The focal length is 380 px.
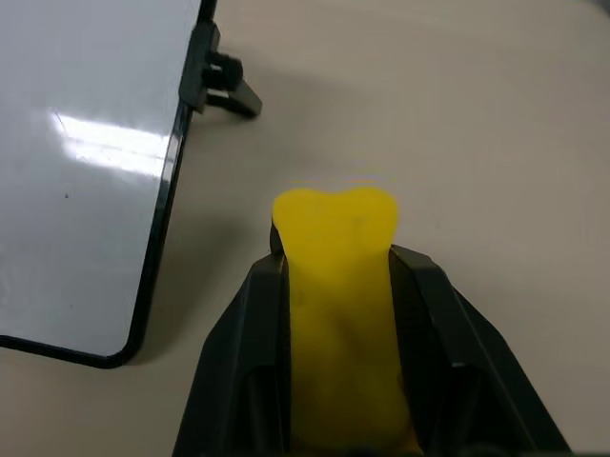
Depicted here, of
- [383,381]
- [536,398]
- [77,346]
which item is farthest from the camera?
[77,346]

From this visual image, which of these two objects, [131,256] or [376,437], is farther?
[131,256]

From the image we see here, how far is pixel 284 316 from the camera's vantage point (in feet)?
0.25

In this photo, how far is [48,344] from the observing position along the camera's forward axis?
4.43 inches

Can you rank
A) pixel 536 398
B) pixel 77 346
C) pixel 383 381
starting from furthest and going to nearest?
1. pixel 77 346
2. pixel 383 381
3. pixel 536 398

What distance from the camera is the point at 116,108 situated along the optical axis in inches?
4.61

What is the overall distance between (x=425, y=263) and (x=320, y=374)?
0.03m

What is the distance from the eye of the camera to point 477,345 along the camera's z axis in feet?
0.21

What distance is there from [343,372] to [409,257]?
0.098ft

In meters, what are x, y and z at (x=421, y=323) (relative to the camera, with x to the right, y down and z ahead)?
(0.023, 0.018, 0.071)

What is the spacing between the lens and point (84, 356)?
113mm

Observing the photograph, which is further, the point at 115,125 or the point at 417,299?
the point at 115,125

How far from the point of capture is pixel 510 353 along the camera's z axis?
0.06 m

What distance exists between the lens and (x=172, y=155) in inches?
4.57

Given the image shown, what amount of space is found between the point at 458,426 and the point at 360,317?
1.18 inches

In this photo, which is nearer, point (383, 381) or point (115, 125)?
point (383, 381)

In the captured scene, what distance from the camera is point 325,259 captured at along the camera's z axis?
3.64 inches

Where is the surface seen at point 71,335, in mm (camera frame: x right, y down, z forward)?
(-69, 32, 113)

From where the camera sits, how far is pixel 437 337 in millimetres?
65

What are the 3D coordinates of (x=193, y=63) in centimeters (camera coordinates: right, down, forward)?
(-3.3, -5.2, 11.7)

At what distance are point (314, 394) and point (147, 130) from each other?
9.1cm
